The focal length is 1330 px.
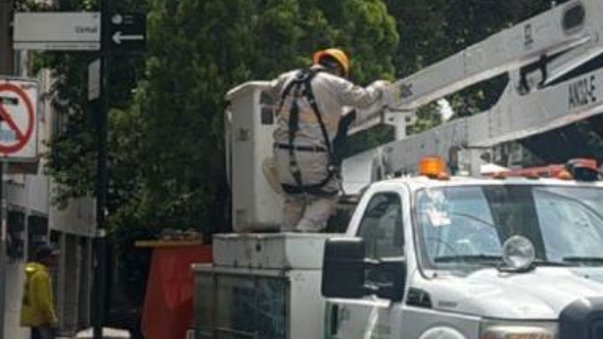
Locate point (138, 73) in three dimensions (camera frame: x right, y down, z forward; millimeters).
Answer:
(-2276, -1338, 18596)

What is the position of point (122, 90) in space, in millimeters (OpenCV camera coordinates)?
(-2614, -1148, 19461)

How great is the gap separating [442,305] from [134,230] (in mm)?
12969

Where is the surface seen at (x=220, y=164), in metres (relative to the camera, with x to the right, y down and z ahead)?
(-0.95, -0.05, 15.53)

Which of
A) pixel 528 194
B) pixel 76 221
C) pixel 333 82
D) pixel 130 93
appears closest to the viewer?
pixel 528 194

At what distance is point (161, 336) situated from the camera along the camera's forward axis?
13768 mm

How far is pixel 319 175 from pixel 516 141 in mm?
1508

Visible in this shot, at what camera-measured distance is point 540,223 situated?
7.91 metres

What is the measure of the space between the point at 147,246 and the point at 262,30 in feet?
9.89

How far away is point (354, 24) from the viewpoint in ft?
52.2

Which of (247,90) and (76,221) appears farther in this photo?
(76,221)

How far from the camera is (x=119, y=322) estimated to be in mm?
17321

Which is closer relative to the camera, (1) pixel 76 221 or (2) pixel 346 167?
(2) pixel 346 167

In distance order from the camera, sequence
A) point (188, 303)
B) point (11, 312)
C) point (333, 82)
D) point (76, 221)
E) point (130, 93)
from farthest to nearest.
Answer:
point (76, 221) > point (11, 312) > point (130, 93) > point (188, 303) > point (333, 82)

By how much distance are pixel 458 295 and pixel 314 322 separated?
6.15ft

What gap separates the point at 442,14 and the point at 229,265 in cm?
1252

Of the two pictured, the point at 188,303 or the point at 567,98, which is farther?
the point at 188,303

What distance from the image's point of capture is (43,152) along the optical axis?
22918 millimetres

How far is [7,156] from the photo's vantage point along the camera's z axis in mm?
10377

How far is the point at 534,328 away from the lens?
6.51 m

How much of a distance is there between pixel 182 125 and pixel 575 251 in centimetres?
841

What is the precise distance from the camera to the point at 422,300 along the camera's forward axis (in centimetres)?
744

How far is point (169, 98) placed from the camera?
15.5 m
